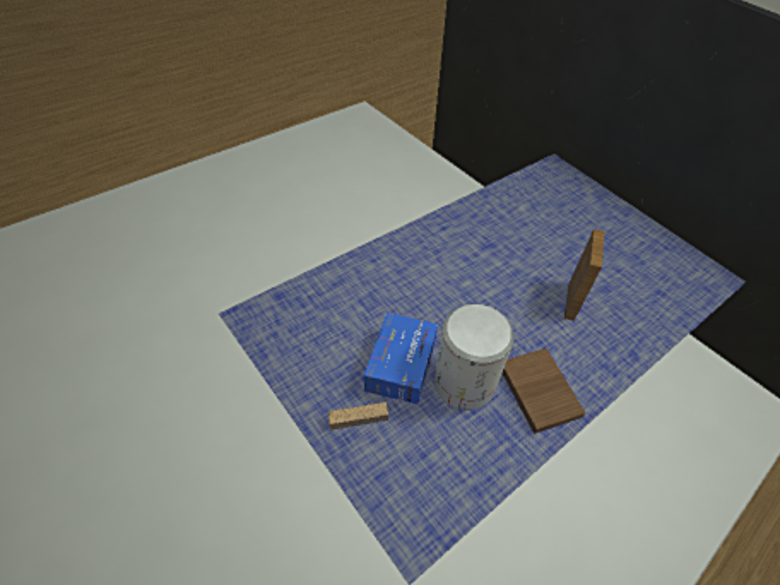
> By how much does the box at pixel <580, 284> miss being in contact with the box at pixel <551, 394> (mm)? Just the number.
69
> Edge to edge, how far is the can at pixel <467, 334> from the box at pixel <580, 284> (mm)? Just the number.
141
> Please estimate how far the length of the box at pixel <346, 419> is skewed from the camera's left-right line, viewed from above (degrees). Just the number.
10
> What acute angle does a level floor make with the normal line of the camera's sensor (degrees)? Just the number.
49
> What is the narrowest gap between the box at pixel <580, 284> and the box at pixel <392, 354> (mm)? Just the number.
182
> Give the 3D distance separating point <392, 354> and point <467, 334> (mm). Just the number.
106
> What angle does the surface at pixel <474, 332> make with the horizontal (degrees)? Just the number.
0
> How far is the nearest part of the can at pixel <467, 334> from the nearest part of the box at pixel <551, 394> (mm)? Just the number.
13
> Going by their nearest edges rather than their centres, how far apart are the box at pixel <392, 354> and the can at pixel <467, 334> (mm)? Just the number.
10
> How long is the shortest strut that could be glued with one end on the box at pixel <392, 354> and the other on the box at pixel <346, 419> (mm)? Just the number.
14
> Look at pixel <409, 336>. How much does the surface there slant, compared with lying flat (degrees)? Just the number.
0
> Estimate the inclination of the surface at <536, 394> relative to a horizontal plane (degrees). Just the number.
0
